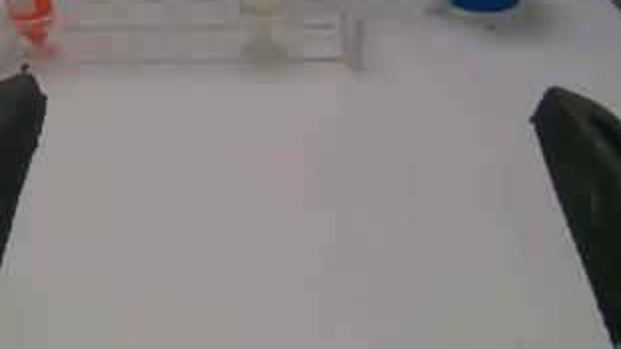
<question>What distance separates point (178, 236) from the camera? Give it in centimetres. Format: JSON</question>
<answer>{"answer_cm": 30.3}</answer>
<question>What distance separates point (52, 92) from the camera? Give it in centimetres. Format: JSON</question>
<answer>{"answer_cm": 38.1}</answer>
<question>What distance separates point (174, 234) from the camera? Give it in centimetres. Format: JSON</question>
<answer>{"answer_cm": 30.4}</answer>
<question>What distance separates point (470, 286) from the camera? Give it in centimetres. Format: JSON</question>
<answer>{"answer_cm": 29.5}</answer>
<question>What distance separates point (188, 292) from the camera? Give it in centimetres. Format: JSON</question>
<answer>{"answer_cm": 28.1}</answer>
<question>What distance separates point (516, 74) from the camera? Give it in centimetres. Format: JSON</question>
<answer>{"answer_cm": 41.9}</answer>
